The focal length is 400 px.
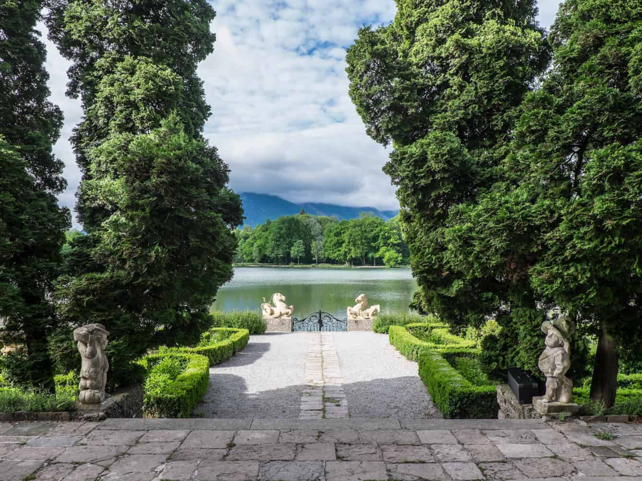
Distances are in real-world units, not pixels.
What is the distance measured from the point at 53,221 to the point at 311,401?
17.2ft

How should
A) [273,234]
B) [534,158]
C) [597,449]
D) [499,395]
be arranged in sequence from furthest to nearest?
[273,234]
[499,395]
[534,158]
[597,449]

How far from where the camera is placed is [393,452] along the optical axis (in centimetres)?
404

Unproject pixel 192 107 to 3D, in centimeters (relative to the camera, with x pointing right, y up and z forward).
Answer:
(-236, 246, 745)

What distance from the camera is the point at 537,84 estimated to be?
6.35 meters

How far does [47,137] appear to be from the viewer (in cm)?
692

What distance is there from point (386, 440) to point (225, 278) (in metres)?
3.30

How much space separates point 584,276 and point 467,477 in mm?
2334

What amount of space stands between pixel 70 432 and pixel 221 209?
3.54 m

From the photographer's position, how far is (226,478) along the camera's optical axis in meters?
3.57

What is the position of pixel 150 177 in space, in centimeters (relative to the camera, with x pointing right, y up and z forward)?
(-229, 85, 545)

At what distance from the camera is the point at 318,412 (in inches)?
267

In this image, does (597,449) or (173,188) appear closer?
(597,449)

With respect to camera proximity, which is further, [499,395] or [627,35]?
[499,395]

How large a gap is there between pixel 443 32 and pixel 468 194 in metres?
3.11

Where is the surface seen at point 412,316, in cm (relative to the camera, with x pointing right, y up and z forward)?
(353, -292, 1540)

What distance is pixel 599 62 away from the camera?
457 cm

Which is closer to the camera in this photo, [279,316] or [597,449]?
[597,449]

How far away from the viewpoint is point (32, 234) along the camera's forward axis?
6078 mm

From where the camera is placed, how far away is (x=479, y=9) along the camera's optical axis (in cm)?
724

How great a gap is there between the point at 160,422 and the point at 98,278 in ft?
7.00

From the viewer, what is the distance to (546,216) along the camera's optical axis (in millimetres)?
4566

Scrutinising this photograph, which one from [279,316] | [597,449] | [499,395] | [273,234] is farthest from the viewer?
[273,234]
